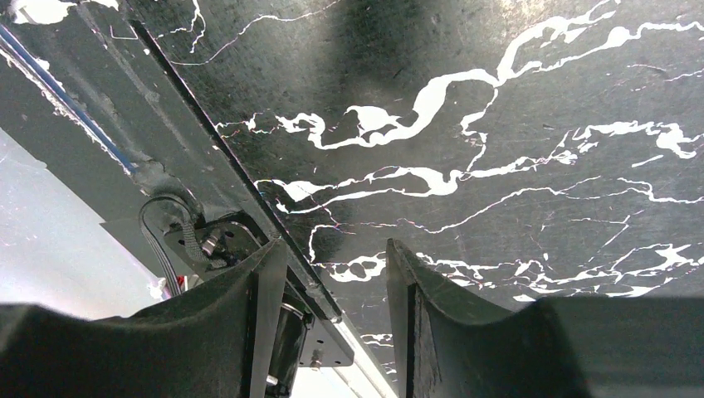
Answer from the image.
(1) Not the pixel distance, the real one: how far is pixel 334,51 from pixel 555,23?
Solution: 83 mm
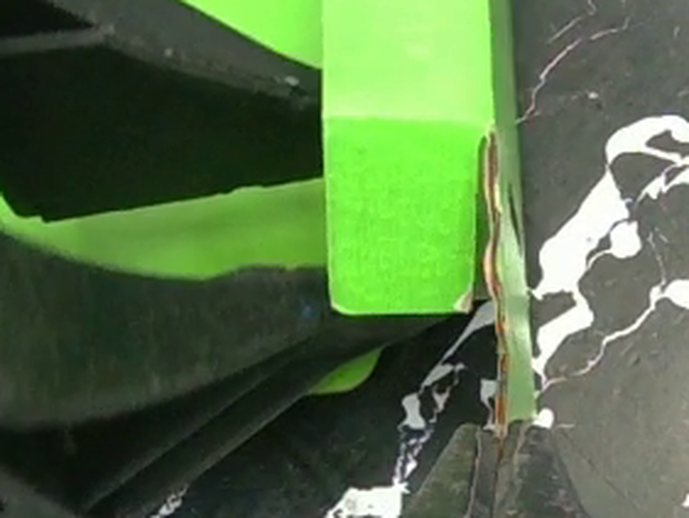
(2) Not the pixel distance, the real one: how far is pixel 388,236 from pixel 280,94?
Solution: 43 mm
